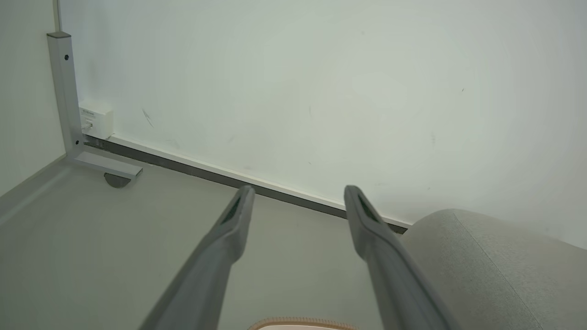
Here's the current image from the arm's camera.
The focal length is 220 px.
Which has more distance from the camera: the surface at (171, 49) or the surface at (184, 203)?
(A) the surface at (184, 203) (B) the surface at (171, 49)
A
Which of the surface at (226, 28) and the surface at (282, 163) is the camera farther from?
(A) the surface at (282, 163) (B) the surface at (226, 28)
A
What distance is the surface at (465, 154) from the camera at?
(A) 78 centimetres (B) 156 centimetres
A
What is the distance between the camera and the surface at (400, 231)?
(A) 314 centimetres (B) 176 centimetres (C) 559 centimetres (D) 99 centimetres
D
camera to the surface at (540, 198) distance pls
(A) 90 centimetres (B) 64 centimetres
A
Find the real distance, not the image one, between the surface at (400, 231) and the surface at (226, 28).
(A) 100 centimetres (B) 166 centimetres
A
